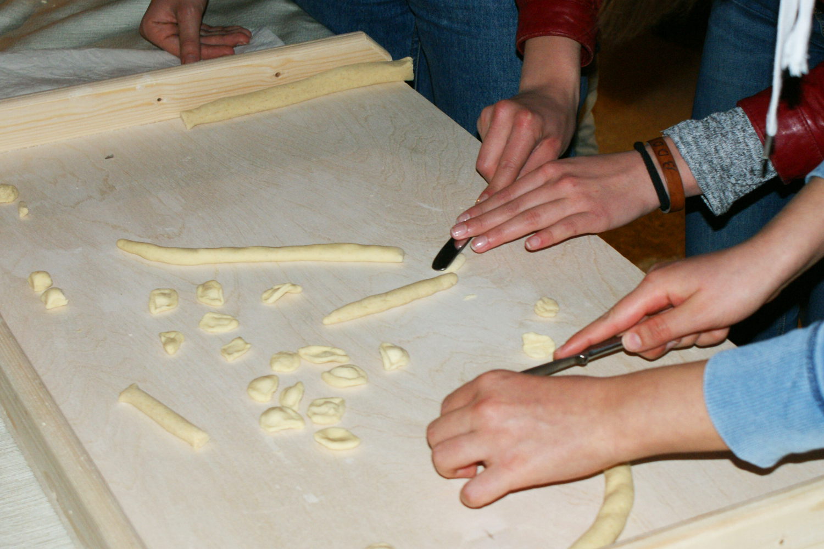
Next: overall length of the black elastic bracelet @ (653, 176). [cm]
Approximately 6.2 centimetres.
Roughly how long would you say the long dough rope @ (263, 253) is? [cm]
Somewhere around 21.6 centimetres.
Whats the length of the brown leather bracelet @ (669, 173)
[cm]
Approximately 6.2 centimetres.
